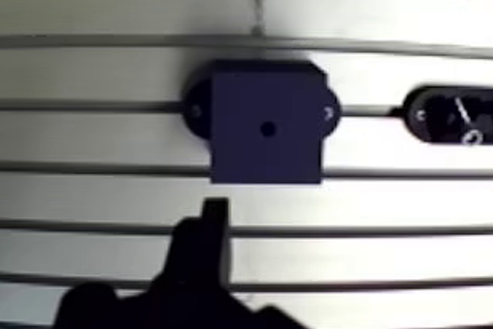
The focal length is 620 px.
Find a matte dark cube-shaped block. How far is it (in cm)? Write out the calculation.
Location: (272, 99)
Opposite edges: (270, 64), (270, 182)
Apparent size = 182 - 64 = 118 px
Physical size ≈ 7.8 cm
Distance from the camera = focal length * physical size / apparent size = 620 * 7.8 / 118 = 41.0 cm
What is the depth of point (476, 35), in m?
0.464
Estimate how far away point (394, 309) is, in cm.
51.4
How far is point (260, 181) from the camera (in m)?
0.406
